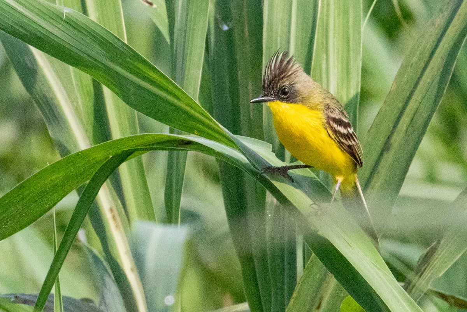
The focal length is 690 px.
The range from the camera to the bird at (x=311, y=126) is 31.0 centimetres.
